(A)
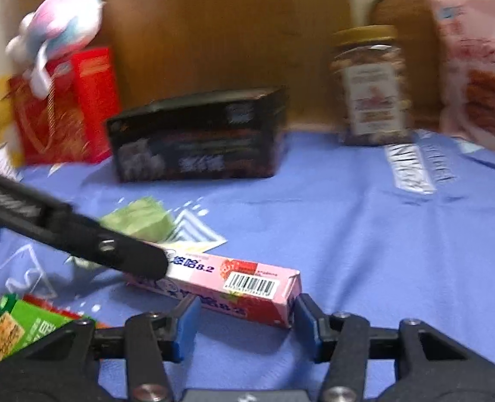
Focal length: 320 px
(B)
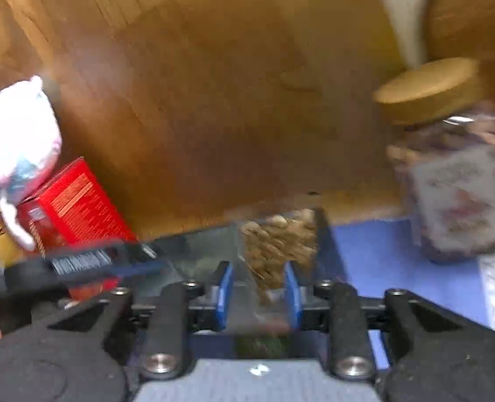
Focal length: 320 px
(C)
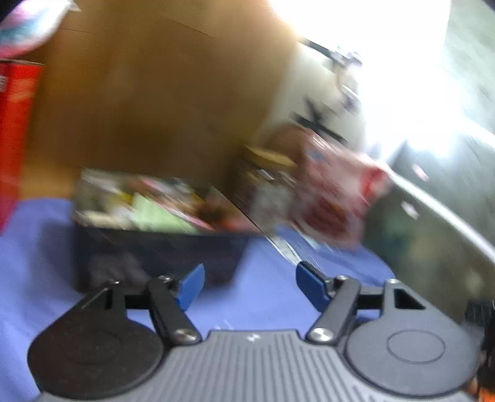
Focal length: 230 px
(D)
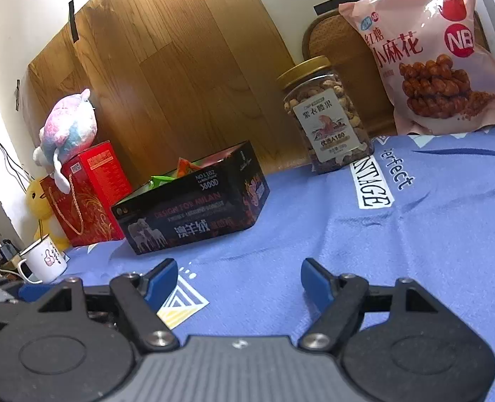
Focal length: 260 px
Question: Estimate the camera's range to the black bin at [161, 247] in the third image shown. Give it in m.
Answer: 0.205 meters

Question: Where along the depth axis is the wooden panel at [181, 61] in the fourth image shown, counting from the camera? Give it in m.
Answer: 0.425 meters

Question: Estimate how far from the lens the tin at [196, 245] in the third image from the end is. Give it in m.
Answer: 0.326 meters

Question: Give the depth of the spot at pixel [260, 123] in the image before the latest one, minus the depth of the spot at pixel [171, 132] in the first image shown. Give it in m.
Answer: 0.089 meters

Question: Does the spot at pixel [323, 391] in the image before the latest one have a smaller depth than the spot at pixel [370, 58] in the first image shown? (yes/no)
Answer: Yes

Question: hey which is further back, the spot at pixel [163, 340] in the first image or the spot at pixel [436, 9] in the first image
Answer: The spot at pixel [436, 9] in the first image

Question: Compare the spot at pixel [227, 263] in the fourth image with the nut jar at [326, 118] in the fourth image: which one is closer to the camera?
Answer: The spot at pixel [227, 263] in the fourth image

